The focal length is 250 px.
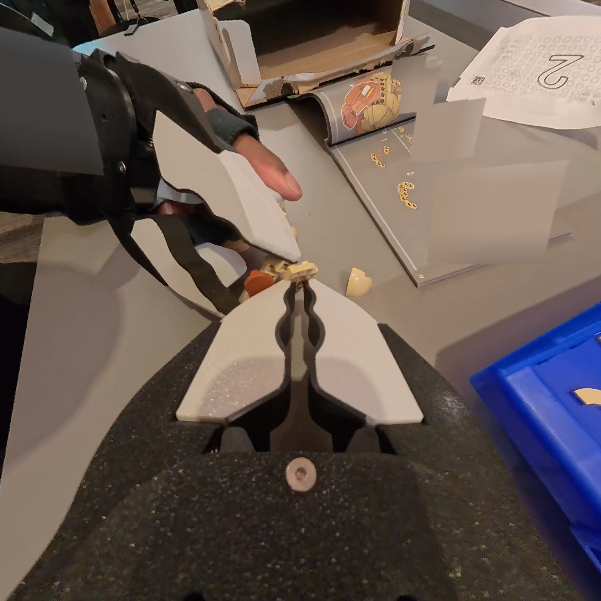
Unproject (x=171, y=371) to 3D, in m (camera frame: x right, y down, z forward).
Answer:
(-0.039, 0.021, 0.075)

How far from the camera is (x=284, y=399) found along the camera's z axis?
74 mm

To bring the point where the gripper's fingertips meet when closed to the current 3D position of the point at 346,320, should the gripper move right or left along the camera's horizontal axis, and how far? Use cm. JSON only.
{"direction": "right", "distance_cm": 1.8}

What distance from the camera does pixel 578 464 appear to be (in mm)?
90

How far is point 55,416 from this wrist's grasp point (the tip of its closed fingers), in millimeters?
190

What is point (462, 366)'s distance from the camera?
15.7 cm

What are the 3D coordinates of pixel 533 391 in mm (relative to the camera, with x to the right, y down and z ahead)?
(94, 37, 102)

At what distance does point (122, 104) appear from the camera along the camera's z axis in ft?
0.392

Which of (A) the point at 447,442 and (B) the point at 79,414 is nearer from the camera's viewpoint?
(A) the point at 447,442

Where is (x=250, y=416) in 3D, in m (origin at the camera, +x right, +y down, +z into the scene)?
(-0.013, 0.030, 0.066)

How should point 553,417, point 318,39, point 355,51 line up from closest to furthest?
point 553,417
point 355,51
point 318,39

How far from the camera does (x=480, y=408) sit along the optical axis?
0.145m

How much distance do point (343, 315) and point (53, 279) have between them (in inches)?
10.85

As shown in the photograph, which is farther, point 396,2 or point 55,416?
point 396,2

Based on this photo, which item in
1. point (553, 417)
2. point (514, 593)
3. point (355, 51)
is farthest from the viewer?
point (355, 51)

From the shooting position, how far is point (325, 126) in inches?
11.45

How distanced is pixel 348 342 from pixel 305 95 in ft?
0.960

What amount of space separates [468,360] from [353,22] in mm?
547

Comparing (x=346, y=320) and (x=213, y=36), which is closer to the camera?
(x=346, y=320)

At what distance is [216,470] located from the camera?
0.050 metres

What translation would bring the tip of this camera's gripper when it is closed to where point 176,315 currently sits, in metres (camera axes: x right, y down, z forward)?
(-0.097, 0.021, 0.054)

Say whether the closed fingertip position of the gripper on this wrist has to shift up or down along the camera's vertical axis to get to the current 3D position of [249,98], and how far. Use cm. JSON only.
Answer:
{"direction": "up", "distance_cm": 25.6}

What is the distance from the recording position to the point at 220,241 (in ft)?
0.627

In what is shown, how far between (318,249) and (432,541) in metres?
0.189

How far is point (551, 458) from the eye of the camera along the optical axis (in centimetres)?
9.7

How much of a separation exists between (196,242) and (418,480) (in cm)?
16.6

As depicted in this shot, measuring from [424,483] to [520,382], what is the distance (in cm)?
8.6
